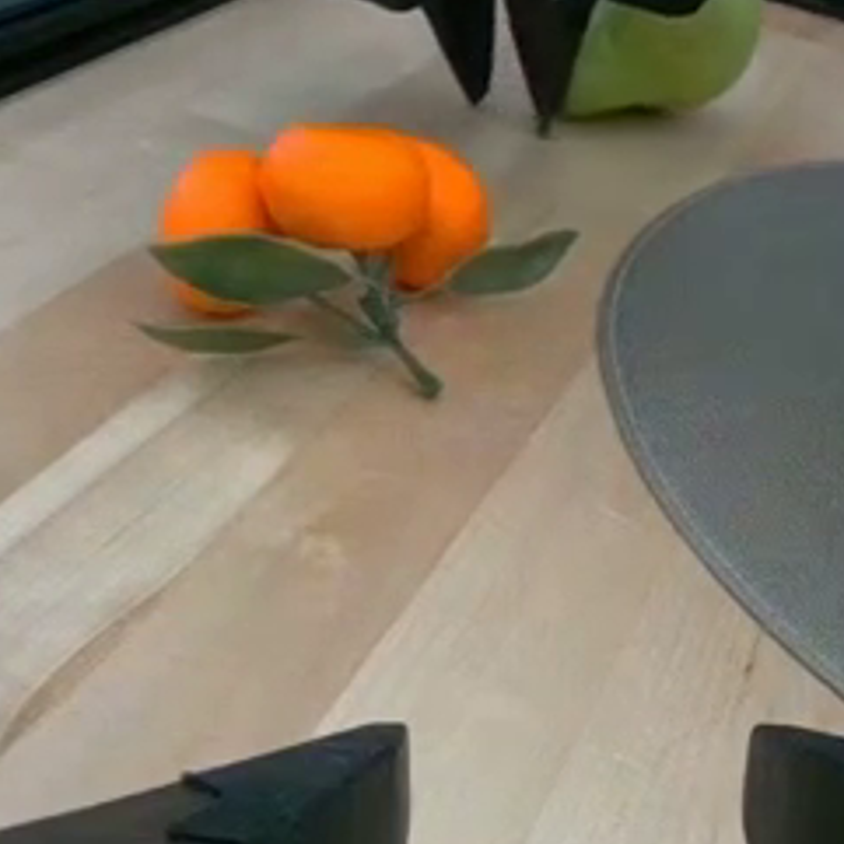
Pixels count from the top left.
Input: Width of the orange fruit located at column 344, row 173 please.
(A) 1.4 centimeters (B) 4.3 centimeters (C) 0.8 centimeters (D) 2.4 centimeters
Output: B
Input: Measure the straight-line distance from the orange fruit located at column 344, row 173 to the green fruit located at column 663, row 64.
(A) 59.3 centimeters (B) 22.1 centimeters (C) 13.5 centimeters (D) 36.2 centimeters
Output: B
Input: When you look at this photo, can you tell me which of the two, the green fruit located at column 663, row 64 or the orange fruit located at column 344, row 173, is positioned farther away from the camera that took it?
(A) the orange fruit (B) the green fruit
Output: B
